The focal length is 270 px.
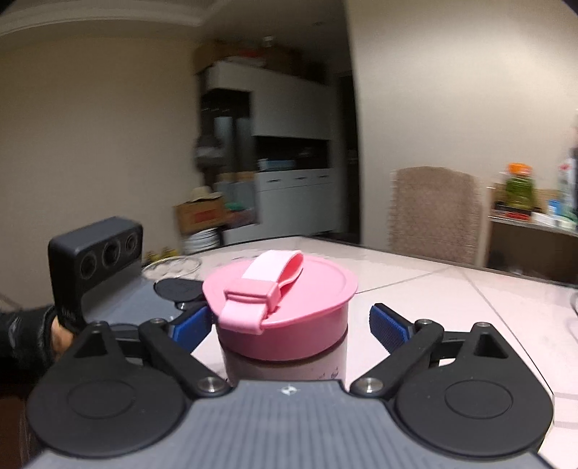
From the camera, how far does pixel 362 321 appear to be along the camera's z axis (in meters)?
0.35

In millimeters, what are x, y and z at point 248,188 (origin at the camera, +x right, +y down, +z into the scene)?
(-399, -521, 2518)

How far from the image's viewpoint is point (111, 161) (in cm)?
178.2

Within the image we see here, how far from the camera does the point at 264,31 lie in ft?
6.45

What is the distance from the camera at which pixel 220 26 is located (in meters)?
1.78

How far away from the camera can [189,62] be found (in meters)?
2.02

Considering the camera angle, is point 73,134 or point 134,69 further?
point 134,69

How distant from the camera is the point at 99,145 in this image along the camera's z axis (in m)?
1.68

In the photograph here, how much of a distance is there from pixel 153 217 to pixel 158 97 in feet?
3.57

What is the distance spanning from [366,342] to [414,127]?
123.0 centimetres

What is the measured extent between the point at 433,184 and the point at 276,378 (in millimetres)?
1162

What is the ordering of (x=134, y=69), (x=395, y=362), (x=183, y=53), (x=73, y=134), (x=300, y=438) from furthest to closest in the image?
(x=183, y=53) → (x=134, y=69) → (x=73, y=134) → (x=395, y=362) → (x=300, y=438)

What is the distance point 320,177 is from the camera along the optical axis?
3022 millimetres

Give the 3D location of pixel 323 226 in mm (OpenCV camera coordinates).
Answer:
(387, -201, 3160)

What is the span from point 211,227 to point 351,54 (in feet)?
8.13

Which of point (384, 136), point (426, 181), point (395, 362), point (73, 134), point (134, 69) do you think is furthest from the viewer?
point (134, 69)

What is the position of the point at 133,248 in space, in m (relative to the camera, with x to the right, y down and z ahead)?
(-0.129, 0.004, 0.196)

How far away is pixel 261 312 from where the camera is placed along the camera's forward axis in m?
0.11

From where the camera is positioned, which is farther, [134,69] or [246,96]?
[246,96]

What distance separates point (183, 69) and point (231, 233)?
166.0 cm

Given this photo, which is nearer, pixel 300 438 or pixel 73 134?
pixel 300 438

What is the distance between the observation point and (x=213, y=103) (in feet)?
7.49

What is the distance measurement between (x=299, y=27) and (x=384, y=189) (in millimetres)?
1863
